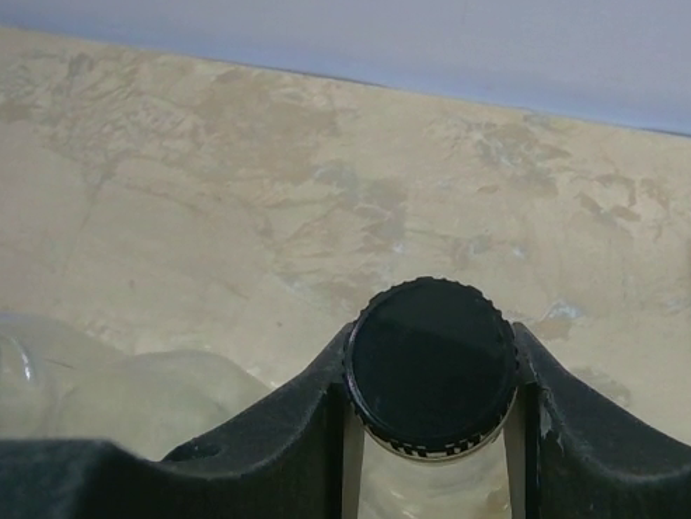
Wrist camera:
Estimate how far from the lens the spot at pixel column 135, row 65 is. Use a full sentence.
The camera is separated from the spot at pixel column 135, row 65 by 50.9 cm.
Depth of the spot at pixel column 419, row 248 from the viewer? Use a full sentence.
The spot at pixel column 419, row 248 is at a depth of 38.8 cm.
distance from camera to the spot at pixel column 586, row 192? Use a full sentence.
Along the camera's viewing axis, the spot at pixel column 586, row 192 is 37.8 cm out.
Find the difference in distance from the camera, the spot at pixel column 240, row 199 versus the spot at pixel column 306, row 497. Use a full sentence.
Measured from the camera, the spot at pixel column 240, row 199 sits behind the spot at pixel column 306, row 497 by 35.5 cm.
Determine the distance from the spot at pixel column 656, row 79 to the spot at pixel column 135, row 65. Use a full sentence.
The spot at pixel column 656, row 79 and the spot at pixel column 135, row 65 sit about 38.8 cm from each other.
